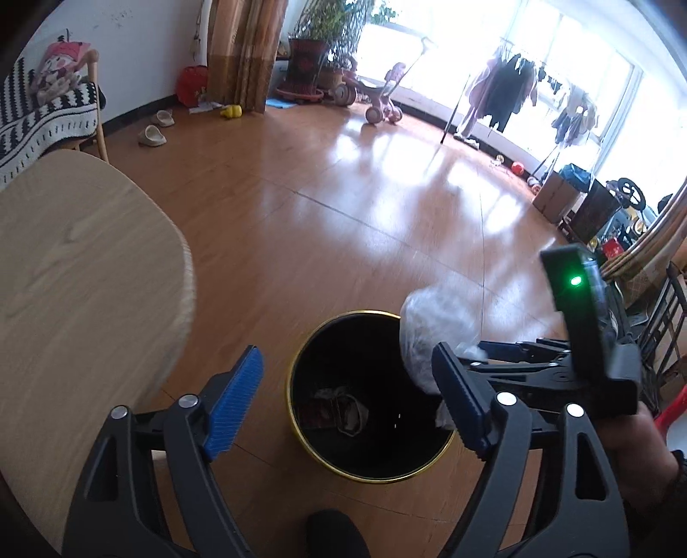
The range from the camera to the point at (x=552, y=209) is 66.8 in.
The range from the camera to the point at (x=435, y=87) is 86.3 in.
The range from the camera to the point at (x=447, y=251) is 38.8 in.
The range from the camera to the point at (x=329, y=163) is 47.1 in.
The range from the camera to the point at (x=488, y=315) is 32.5 in.
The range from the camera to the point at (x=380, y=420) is 18.8 in.
